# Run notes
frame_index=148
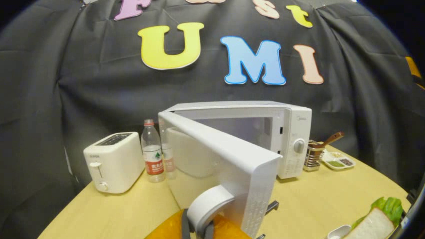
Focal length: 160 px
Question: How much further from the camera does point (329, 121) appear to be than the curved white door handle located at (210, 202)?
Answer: about 81.4 cm

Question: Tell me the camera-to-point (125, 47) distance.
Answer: about 67.9 cm

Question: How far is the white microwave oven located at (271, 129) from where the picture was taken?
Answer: about 47.1 cm

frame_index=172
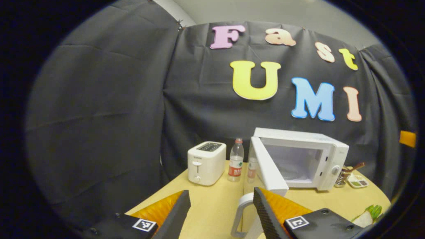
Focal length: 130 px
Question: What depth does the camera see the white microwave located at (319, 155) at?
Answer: about 41.4 cm

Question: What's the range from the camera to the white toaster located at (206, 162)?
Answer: about 51.4 cm

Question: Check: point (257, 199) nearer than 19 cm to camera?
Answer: yep

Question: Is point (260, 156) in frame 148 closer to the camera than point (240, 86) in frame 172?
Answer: yep

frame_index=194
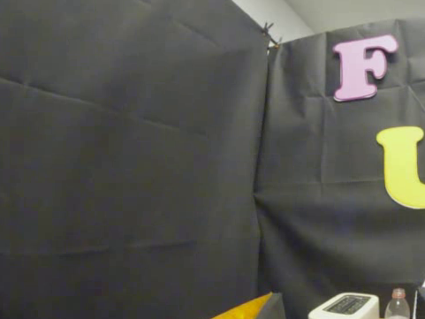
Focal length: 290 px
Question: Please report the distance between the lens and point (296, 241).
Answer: about 100.6 cm

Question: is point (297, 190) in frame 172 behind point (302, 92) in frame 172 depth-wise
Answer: nope

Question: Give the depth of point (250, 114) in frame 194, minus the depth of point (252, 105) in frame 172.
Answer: 37.7 cm

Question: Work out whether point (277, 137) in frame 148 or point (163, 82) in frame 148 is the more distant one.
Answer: point (163, 82) in frame 148

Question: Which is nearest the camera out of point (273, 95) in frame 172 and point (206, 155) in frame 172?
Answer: point (206, 155) in frame 172

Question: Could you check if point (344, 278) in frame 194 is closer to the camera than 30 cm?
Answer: nope

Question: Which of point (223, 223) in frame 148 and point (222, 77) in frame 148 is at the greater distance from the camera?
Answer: point (222, 77) in frame 148

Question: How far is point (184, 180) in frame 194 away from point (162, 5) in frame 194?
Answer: about 72.7 cm

